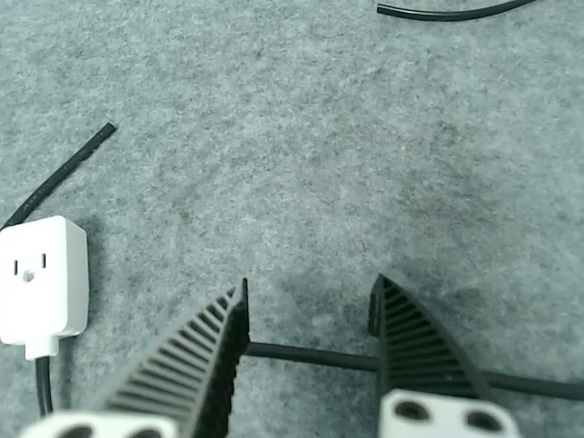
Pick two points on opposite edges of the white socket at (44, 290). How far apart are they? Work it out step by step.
Physical size: about 5.5 cm
Edges: (44, 218), (44, 356)
Apparent size = 356 - 218 = 138 px
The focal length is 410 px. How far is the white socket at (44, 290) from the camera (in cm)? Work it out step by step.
Distance = focal length * physical size / apparent size = 410 * 5.5 / 138 = 16.3 cm
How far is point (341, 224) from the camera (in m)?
0.180
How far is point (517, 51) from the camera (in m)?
0.208
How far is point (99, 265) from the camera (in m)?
0.184
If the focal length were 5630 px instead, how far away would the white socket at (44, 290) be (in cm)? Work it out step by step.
Distance = focal length * physical size / apparent size = 5630 * 5.5 / 138 = 224.4 cm
